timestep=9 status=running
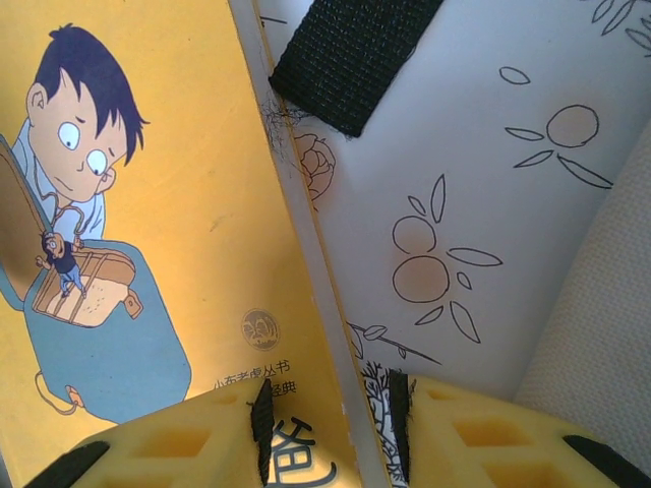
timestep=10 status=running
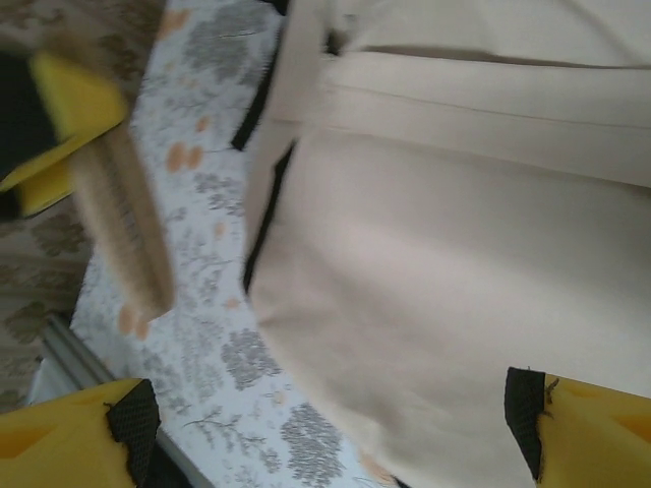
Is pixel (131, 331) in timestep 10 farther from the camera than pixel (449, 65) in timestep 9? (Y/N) Y
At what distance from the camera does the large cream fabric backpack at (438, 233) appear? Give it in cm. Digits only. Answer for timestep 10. 20.5
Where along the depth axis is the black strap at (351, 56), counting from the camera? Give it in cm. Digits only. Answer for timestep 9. 8.6
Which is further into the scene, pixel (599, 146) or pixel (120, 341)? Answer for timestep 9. pixel (120, 341)
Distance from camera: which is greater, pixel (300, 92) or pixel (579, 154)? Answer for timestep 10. pixel (300, 92)
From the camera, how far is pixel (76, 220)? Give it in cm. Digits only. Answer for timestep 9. 10.7
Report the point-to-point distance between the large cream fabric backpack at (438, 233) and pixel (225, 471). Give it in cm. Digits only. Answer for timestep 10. 27.8
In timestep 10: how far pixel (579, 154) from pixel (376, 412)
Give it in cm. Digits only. 14.8
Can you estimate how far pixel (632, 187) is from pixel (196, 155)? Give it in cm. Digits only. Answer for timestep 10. 40.3
